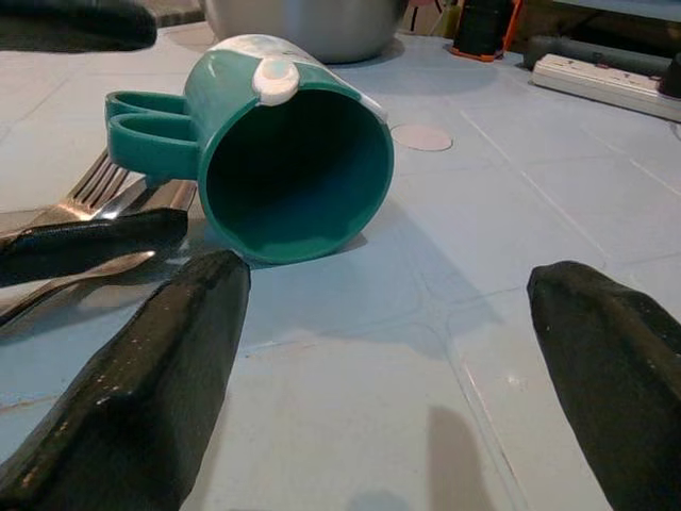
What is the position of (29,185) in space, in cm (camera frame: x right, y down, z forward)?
(-16.0, -3.3, 22.4)

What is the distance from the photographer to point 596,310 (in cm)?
7.5

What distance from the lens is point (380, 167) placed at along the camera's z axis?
0.193 m

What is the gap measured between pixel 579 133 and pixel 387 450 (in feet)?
1.129

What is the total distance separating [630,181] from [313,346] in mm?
274

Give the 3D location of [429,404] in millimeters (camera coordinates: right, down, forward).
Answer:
(31, 53, 149)

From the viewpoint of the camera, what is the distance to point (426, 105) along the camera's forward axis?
38.7 cm

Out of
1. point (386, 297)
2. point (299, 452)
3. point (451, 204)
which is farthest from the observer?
point (451, 204)

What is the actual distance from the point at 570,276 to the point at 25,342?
17.2cm

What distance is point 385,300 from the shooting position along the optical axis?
18.7 centimetres

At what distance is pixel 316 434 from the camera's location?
13.6 centimetres

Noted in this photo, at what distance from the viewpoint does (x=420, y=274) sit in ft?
0.666

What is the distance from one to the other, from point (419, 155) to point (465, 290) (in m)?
0.135

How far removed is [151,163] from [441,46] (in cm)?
53.3

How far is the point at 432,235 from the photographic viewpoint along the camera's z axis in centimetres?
22.8

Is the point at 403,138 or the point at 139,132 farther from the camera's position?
the point at 403,138

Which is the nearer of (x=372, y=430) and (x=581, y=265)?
(x=581, y=265)

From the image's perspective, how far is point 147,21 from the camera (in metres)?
0.149

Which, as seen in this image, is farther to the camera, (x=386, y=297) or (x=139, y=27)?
(x=386, y=297)

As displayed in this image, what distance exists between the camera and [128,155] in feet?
0.507

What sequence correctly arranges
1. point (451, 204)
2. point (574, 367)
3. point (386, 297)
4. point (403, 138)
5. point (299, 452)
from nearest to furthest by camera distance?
point (574, 367), point (299, 452), point (386, 297), point (451, 204), point (403, 138)

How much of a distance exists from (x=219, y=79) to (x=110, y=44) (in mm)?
40

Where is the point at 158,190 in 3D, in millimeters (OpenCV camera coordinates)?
(-78, -26, 186)
